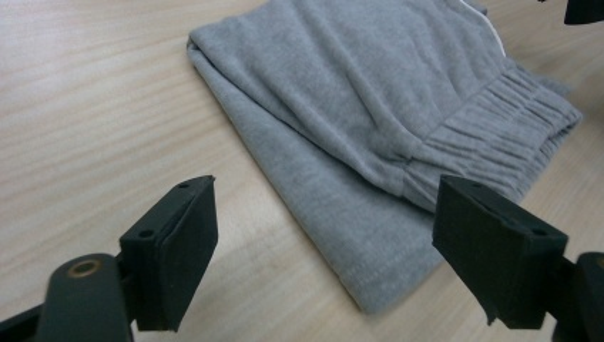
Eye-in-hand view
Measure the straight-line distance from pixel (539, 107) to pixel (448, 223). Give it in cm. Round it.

My estimate is 14 centimeters.

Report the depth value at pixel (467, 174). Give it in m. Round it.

Depth: 0.14 meters.

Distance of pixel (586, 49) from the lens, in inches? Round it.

The camera is 14 inches from pixel (586, 49).

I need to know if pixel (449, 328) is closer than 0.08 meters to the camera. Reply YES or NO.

NO.

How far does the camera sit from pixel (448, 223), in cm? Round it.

Maybe 9 centimeters.

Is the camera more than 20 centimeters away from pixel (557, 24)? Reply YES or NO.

YES.

